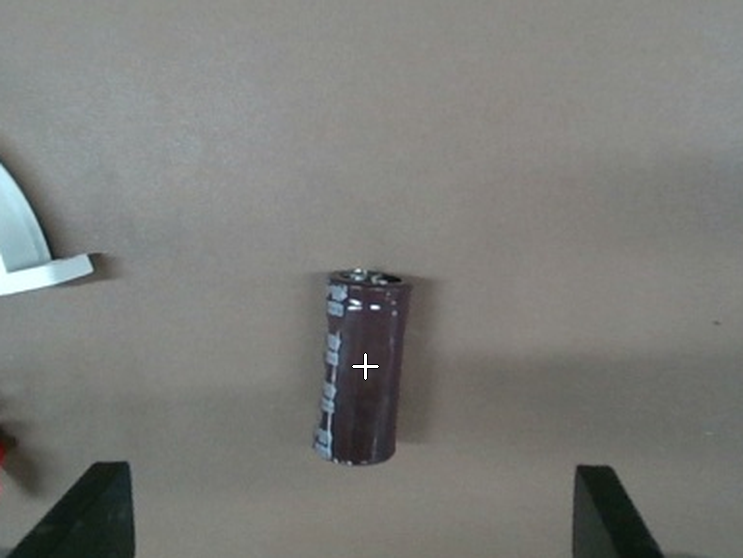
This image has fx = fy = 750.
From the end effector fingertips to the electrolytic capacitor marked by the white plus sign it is 83 millimetres.
